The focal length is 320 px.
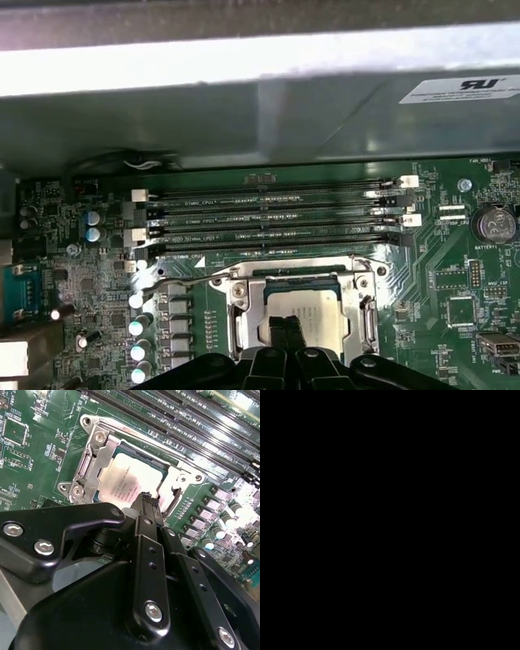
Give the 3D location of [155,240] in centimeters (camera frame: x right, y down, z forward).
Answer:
(-5.8, 2.3, 18.1)

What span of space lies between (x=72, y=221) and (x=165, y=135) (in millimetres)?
101

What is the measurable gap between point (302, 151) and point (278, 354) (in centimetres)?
9.1

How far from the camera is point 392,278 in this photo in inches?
7.24

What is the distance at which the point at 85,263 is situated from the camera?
0.184 metres

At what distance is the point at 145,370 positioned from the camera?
0.579 feet

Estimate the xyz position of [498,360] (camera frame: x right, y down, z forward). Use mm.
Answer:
(137, 92, 181)

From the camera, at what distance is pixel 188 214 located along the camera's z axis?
18.3 centimetres

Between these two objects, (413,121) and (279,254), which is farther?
(279,254)

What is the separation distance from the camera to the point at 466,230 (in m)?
0.185

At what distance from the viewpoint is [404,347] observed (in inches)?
7.20

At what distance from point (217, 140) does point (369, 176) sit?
3.67 inches

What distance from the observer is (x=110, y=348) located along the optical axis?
182 mm

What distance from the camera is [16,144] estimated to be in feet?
0.383

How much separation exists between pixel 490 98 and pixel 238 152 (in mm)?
103

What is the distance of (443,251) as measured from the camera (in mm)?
185

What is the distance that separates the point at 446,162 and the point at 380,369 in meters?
0.134

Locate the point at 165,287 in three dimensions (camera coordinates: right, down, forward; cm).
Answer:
(-5.3, 5.0, 18.3)

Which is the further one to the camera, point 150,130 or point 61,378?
point 61,378

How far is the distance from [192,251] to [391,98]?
13.5 centimetres

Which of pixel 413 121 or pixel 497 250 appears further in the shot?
pixel 497 250
